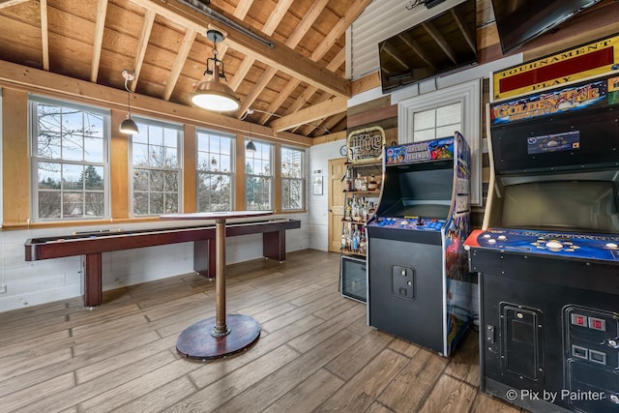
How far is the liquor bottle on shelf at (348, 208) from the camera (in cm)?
335.2
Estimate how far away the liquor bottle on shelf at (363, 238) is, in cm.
310.5
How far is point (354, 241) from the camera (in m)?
3.137
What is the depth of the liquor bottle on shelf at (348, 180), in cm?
329.7
